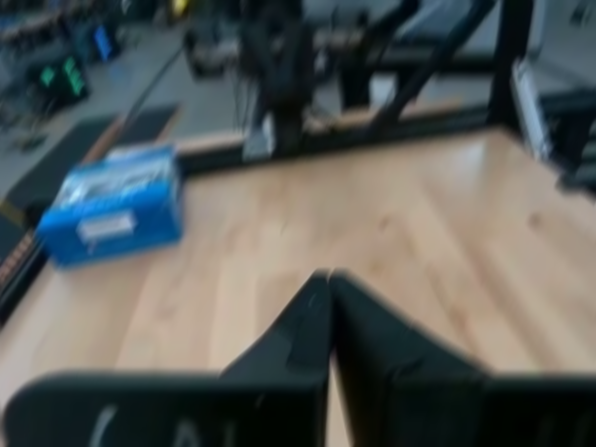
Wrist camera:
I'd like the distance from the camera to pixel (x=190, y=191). 0.665 metres
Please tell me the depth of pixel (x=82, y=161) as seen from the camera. 3.000 metres
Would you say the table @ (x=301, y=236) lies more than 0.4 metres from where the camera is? yes
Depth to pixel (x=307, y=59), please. 0.400 metres
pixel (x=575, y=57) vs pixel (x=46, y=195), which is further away pixel (x=575, y=57)
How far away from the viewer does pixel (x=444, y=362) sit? 0.060 metres
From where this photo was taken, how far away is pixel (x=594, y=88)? 0.738 metres
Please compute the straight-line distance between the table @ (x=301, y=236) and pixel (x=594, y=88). 0.634 metres
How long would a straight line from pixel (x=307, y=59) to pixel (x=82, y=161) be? 3.089 metres
